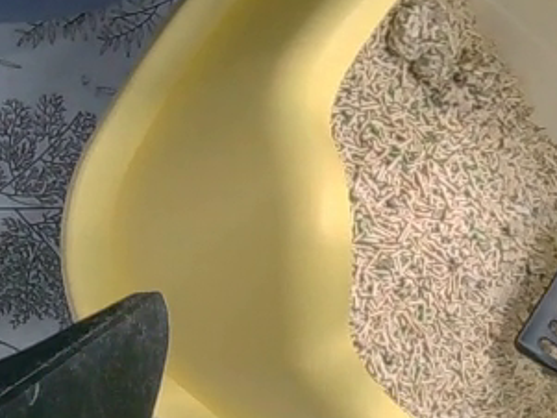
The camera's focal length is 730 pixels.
Distance from camera: which is greater, point x=58, y=165 or point x=411, y=158?
=> point x=411, y=158
Is point x=461, y=245 or point x=82, y=69 the nearer one?
=> point x=82, y=69
Checking: how far is point x=382, y=80 from my camera right now (cm)? A rough figure will do.
=> 35 cm
Ranking point x=230, y=41 and point x=439, y=407 by distance from the camera, which comes out farther?
=> point x=439, y=407
how far is point x=461, y=245 from point x=411, y=158 in real life
Give it in cm. A rough figure will do.
=> 5 cm
Roughly how far is point x=382, y=80 from point x=230, y=41 in the actual scene (cm)? A rough figure will do.
=> 15 cm
Could you tell me how far apart point x=82, y=69 and point x=58, y=165 really are (cm)? A rough figure will do.
=> 4 cm
